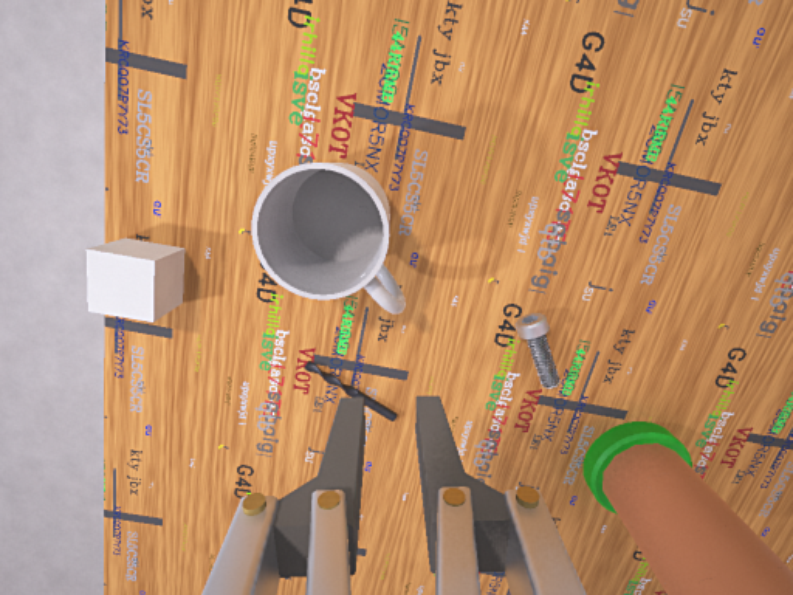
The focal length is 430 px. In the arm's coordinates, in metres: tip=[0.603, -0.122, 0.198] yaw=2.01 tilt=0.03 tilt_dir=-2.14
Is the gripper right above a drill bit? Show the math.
Drill bit: at (352, 392)
Where the gripper would land: (391, 260)
Error right in the picture ≈ -0.035 m
Error up in the picture ≈ -0.114 m
Picture right, in the arm's axes = (cos(yaw), sin(yaw)) = (cos(2.01), sin(2.01)) = (-0.425, 0.905)
Picture up, in the arm's axes = (-sin(yaw), cos(yaw)) = (-0.905, -0.425)
Move = error right × picture right + error up × picture up = -0.035 × (-0.425, 0.905) + (-0.114) × (-0.905, -0.425) = (0.118, 0.017) m
Target = tip + move = (0.603, -0.122) + (0.118, 0.017) = (0.721, -0.105) m
Length of the move = √(0.118² + 0.017²) = 0.119 m
Lined up (within 0.02 m)? 0.119 ≥ 0.02, so no
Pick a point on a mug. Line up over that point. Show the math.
Mug: at (327, 233)
Where the gripper would land: (391, 260)
Error right in the picture ≈ -0.049 m
Error up in the picture ≈ 0.023 m
Picture right, in the arm's axes = (cos(yaw), sin(yaw)) = (cos(2.01), sin(2.01)) = (-0.425, 0.905)
Picture up, in the arm's axes = (-sin(yaw), cos(yaw)) = (-0.905, -0.425)
Move = error right × picture right + error up × picture up = -0.049 × (-0.425, 0.905) + 0.023 × (-0.905, -0.425) = (0.000, -0.054) m
Target = tip + move = (0.603, -0.122) + (0.000, -0.054) = (0.603, -0.176) m
Length of the move = √(0.000² + (-0.054)²) = 0.054 m
Lined up before the move (within 0.02 m)? 0.054 ≥ 0.02, so no
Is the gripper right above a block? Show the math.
Block: at (135, 279)
Where the gripper would land: (391, 260)
Error right in the picture ≈ -0.176 m
Error up in the picture ≈ -0.001 m
Picture right, in the arm's axes = (cos(yaw), sin(yaw)) = (cos(2.01), sin(2.01)) = (-0.425, 0.905)
Picture up, in the arm's axes = (-sin(yaw), cos(yaw)) = (-0.905, -0.425)
Move = error right × picture right + error up × picture up = -0.176 × (-0.425, 0.905) + (-0.001) × (-0.905, -0.425) = (0.076, -0.159) m
Target = tip + move = (0.603, -0.122) + (0.076, -0.159) = (0.679, -0.281) m
Length of the move = √(0.076² + (-0.159)²) = 0.176 m
Lined up (within 0.02 m)? 0.176 ≥ 0.02, so no
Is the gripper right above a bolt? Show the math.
Bolt: at (539, 347)
Where the gripper would land: (391, 260)
Error right in the picture ≈ 0.117 m
Error up in the picture ≈ -0.068 m
Picture right, in the arm's axes = (cos(yaw), sin(yaw)) = (cos(2.01), sin(2.01)) = (-0.425, 0.905)
Picture up, in the arm's axes = (-sin(yaw), cos(yaw)) = (-0.905, -0.425)
Move = error right × picture right + error up × picture up = 0.117 × (-0.425, 0.905) + (-0.068) × (-0.905, -0.425) = (0.012, 0.135) m
Target = tip + move = (0.603, -0.122) + (0.012, 0.135) = (0.615, 0.013) m
Length of the move = √(0.012² + 0.135²) = 0.136 m
Lined up (within 0.02 m)? 0.136 ≥ 0.02, so no
